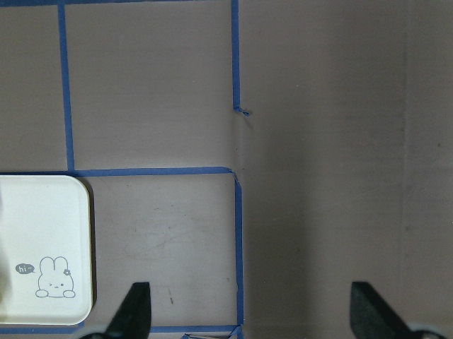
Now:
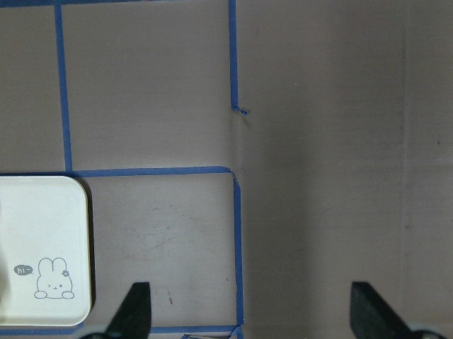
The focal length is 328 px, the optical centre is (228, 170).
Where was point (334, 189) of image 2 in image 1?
[335, 190]
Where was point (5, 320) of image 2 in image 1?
[6, 318]
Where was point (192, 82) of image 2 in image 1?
[195, 82]
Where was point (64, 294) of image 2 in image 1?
[65, 293]
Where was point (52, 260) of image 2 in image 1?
[54, 259]
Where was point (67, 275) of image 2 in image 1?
[68, 274]
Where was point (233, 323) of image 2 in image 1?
[234, 323]
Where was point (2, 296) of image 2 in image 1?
[3, 294]
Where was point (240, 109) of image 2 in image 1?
[242, 110]
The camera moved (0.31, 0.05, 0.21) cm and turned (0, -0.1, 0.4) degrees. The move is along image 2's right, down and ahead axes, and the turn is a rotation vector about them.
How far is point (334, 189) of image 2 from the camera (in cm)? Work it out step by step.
Same point in image 1: (335, 190)
Lens distortion: small
Without the rotation = (335, 190) rotated by (0, 0.1, -0.4) degrees = (336, 189)
Parallax in x = 336 - 334 = 2 px, too small to triangulate
Depth ≈ 47.1 cm
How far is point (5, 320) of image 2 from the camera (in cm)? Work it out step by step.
Same point in image 1: (6, 318)
Lens distortion: small
Without the rotation = (6, 318) rotated by (0, 0.1, -0.4) degrees = (8, 319)
Parallax in x = 8 - 5 = 3 px, too small to triangulate
Depth ≈ 49.1 cm
